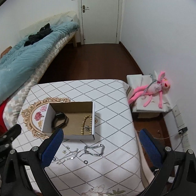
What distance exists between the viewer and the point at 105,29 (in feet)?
5.715

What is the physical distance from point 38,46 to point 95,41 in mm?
1697

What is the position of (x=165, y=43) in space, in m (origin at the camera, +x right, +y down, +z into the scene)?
(0.593, -0.502, 0.554)

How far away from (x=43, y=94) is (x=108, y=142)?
410mm

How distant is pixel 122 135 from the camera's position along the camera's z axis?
12.46 inches

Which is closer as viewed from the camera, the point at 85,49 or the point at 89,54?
the point at 89,54

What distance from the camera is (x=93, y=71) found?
1306 millimetres

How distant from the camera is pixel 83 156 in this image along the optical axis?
27.5cm

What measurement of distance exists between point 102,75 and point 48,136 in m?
1.063

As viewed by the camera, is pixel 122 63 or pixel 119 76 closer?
pixel 119 76

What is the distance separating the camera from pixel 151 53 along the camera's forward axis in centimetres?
83.8

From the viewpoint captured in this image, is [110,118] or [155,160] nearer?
[155,160]

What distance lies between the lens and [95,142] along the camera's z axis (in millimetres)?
308

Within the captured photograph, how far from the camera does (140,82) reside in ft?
2.771

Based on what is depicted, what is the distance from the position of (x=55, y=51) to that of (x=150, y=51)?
1.088 metres

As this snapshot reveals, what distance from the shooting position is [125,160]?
0.257 metres

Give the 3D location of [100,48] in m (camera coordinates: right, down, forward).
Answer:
(0.050, -1.096, 1.846)
